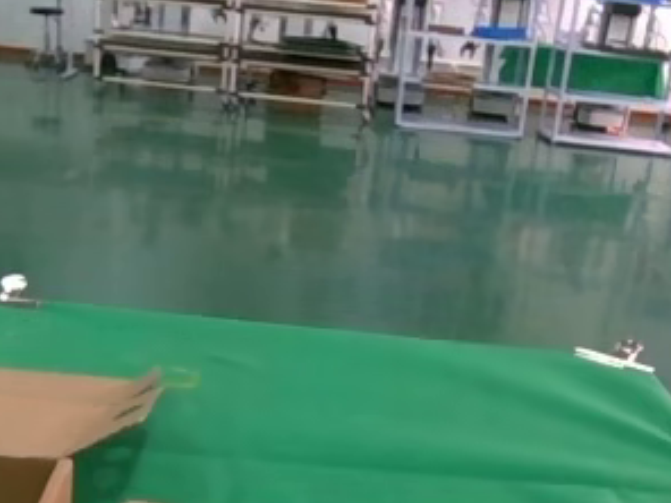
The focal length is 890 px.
Q: What distance separates point x=200, y=418 from the camera (m)?
A: Its depth is about 0.7 m.
Q: Looking at this photo, what's the depth of point x=558, y=46 (m)?
A: Maybe 5.6 m.
Q: What distance is point x=3, y=309 from the camera at (m)?
A: Roughly 0.8 m from the viewpoint.
Q: Find the distance between point x=221, y=23 and the camera. Give it in m.
A: Close to 5.7 m.
